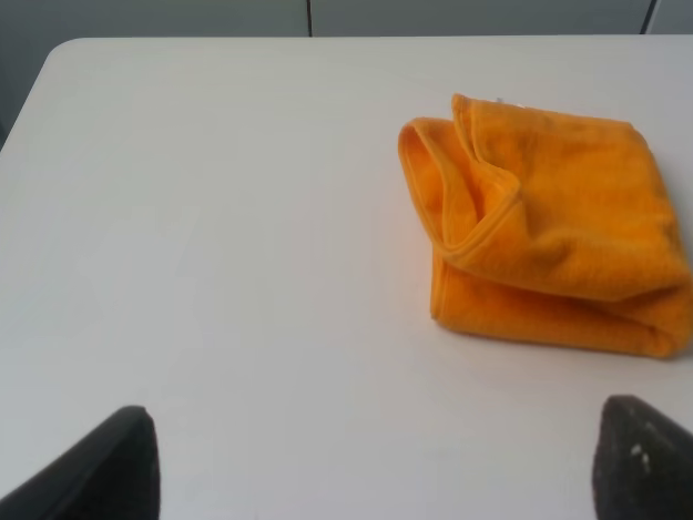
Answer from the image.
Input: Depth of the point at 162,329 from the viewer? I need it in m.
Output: The camera is 0.441m from the point at 162,329.
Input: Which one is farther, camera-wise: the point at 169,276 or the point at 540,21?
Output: I think the point at 540,21.
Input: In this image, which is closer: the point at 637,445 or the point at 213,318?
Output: The point at 637,445 is closer to the camera.
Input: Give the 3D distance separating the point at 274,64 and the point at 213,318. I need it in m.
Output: It's about 0.288m.
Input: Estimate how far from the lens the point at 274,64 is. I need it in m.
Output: It's about 0.630m away.
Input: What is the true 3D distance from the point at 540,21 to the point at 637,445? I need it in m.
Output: Straight line: 0.751m.
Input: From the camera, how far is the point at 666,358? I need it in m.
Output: The point at 666,358 sits about 0.432m away.
